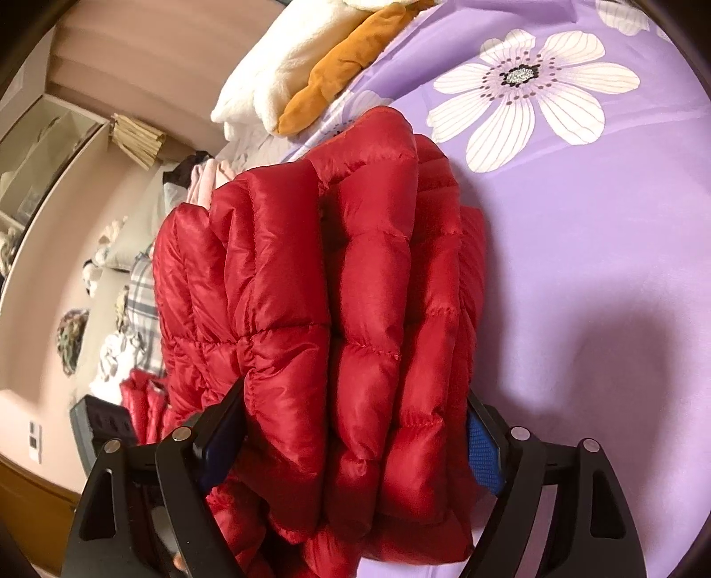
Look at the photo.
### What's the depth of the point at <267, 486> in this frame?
around 7.5 cm

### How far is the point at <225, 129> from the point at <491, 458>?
around 66.5 cm

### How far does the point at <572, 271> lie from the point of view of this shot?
around 10.3 cm

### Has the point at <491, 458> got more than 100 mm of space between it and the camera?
no

